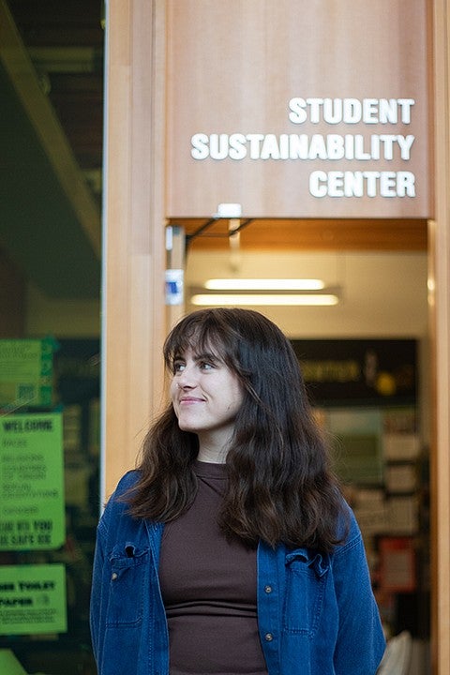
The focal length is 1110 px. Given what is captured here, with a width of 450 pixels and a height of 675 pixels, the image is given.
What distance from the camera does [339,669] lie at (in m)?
2.57

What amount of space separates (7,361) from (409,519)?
4.77m

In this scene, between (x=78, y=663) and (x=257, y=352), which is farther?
(x=78, y=663)

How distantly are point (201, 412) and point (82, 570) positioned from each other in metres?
1.54

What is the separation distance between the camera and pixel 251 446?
2504 millimetres

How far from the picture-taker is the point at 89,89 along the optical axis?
3906mm

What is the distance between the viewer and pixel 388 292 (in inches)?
309

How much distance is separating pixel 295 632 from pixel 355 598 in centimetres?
19

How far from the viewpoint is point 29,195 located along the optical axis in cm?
390

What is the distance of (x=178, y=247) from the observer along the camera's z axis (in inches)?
152

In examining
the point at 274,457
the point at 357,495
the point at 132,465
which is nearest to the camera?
the point at 274,457

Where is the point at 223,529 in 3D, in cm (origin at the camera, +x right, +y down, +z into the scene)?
(0, 42, 245)

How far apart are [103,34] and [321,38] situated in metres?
0.77

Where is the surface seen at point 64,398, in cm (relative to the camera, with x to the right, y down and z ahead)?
(-56, 21, 382)

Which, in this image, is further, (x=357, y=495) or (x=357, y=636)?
(x=357, y=495)

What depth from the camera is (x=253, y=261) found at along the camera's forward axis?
696cm

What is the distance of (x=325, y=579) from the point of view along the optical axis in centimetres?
250

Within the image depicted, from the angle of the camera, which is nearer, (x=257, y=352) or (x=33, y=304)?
(x=257, y=352)

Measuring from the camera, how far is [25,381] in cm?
383

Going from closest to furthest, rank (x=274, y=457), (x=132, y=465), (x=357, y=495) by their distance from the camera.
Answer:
(x=274, y=457) → (x=132, y=465) → (x=357, y=495)

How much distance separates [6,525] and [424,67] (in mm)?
2157

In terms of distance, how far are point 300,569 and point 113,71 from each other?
2091 mm

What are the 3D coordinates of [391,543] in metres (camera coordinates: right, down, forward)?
(1.17, 1.44, 7.77)
